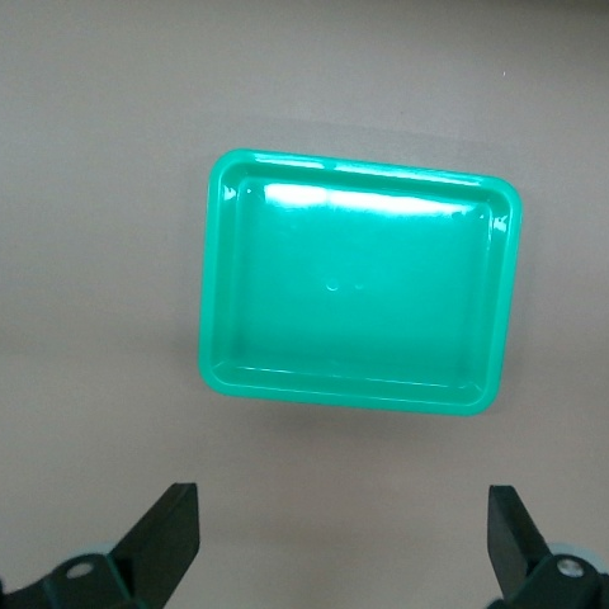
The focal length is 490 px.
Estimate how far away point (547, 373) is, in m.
0.58
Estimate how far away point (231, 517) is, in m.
0.59
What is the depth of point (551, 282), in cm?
56.7
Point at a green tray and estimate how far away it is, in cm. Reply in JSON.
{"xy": [359, 278], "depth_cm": 55.6}
